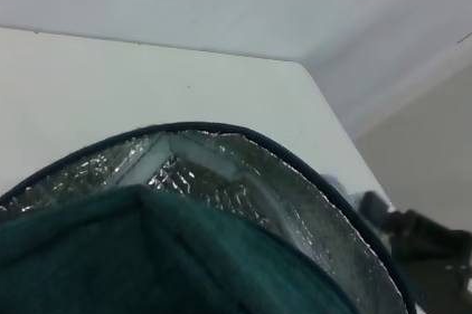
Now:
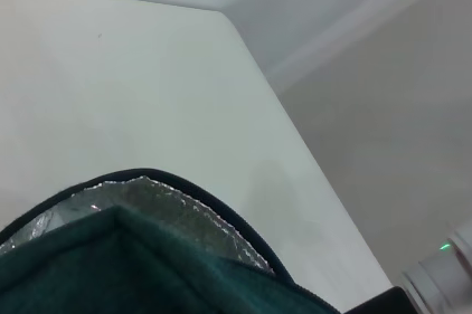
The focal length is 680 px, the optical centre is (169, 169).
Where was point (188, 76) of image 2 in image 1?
[268, 123]
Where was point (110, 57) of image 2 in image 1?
[197, 106]
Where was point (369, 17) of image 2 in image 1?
[445, 65]
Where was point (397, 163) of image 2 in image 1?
out of view
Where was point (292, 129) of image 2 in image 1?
[369, 174]
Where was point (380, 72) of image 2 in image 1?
[457, 119]
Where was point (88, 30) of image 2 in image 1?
[179, 82]
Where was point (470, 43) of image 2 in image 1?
out of view
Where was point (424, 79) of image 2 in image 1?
out of view
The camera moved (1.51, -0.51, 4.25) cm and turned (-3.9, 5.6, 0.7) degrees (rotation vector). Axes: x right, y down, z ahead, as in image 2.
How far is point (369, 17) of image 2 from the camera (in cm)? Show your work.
Same point in image 1: (445, 65)
Lens distortion: small
Corrected for the turn = (445, 65) rotated by (3.9, -5.6, -0.7) degrees = (372, 18)
Parallax in x = 372 - 369 = 3 px, too small to triangulate
Estimated depth: about 123.5 cm
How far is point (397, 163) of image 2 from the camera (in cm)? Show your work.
Same point in image 1: out of view, so can't triangulate
Estimated depth: about 133.8 cm
